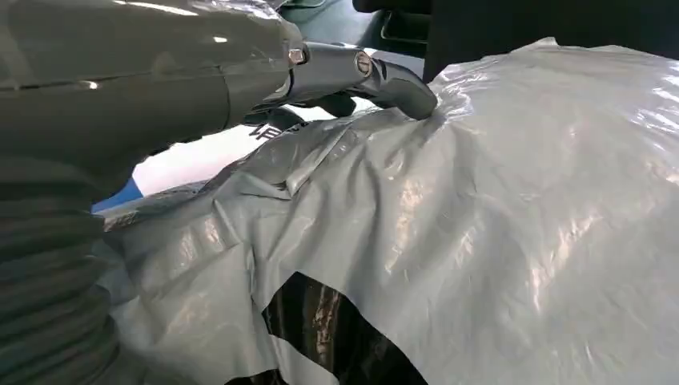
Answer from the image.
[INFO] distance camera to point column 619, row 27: 179 mm
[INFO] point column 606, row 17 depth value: 179 mm
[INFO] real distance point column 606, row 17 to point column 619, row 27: 9 mm
